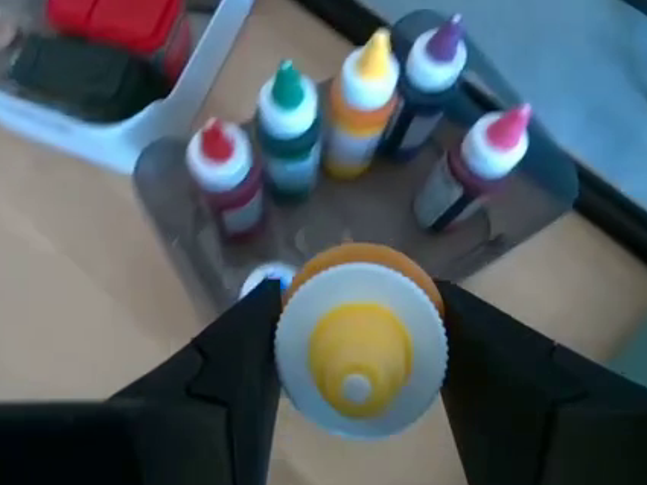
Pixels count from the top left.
Q1. Using only one horizontal arrow key, which one, right or left, walks a crosshair from the small bottle @ (x=471, y=171) onto the yellow cap @ (x=363, y=351)?
A1. left

Q2. In standard pixel coordinates, does the small bottle @ (x=471, y=171) have a larger x-coordinate than the yellow cap @ (x=363, y=351)?
A2. yes

Q3. If only a small patch of counter is free, is the small bottle @ (x=471, y=171) the better one to put there rather than the yellow cap @ (x=363, y=351)?
A3. no

Q4. Suppose the yellow cap @ (x=363, y=351) and the small bottle @ (x=471, y=171) were shifted, keeping their distances from the camera, so it looked straight through both. Which would be at the back, the yellow cap @ (x=363, y=351) or the small bottle @ (x=471, y=171)?
A4. the small bottle

Q5. Would making a life-size cutout of the small bottle @ (x=471, y=171) as large as the yellow cap @ (x=363, y=351) really is require scaling it down?
A5. yes

